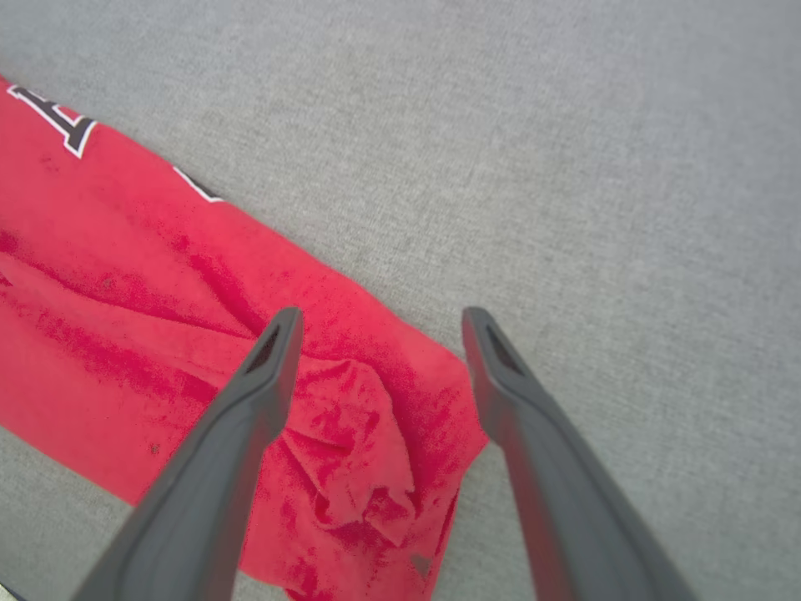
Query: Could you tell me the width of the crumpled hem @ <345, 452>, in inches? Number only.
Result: 1.6
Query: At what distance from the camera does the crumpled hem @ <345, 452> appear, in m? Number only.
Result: 0.152
